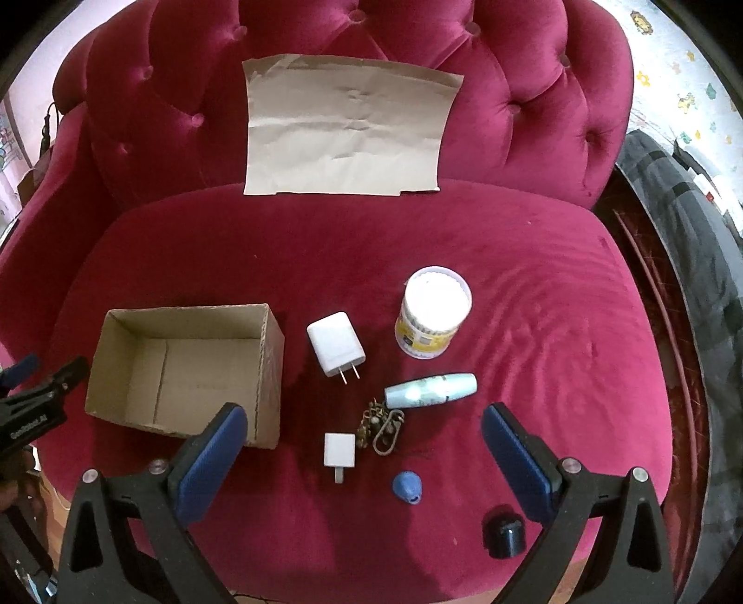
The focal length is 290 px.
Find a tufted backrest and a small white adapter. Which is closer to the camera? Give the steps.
Tufted backrest: pixel (540, 109), depth: about 30.5 cm
Small white adapter: pixel (336, 344), depth: about 26.2 cm
Depths: 26.2 < 30.5
Closer to the camera: small white adapter
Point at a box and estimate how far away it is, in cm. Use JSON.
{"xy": [166, 368], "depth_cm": 26.4}
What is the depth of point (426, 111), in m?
0.329
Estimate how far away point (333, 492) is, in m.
0.224
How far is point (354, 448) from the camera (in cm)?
22.4
